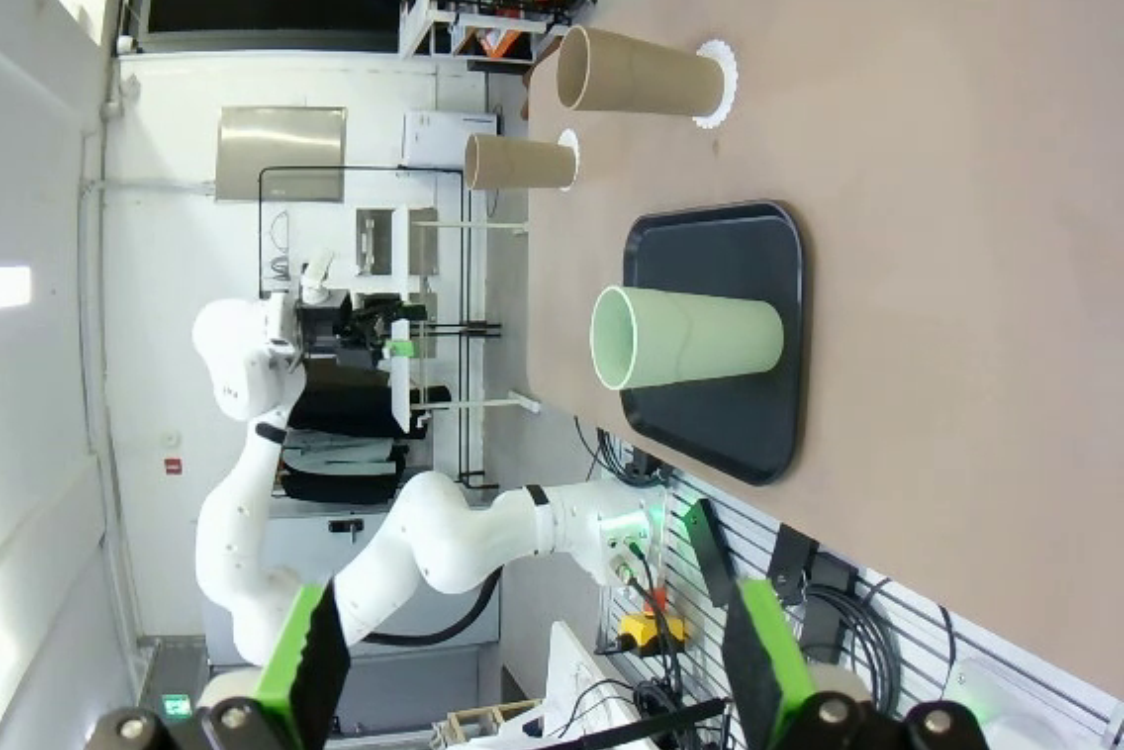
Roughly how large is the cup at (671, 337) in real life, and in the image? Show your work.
Physical size ≈ 17.5 cm
Opposite edges: (590, 337), (782, 337)
Size in the image = 782 − 590 = 192 px
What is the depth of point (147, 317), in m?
4.12
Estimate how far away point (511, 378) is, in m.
4.06
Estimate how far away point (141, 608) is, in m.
4.39
